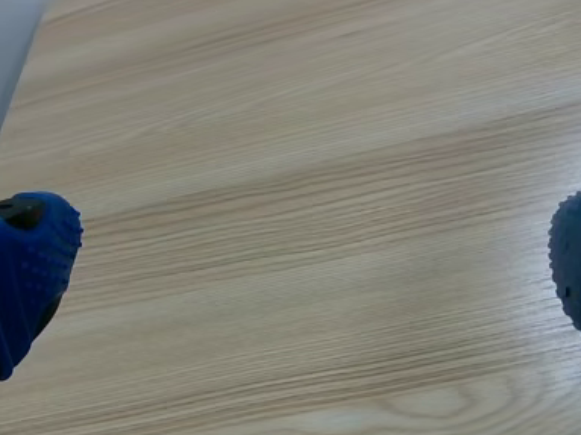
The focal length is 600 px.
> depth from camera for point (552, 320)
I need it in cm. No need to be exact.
30
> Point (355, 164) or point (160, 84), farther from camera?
point (160, 84)
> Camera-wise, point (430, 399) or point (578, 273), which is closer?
point (578, 273)
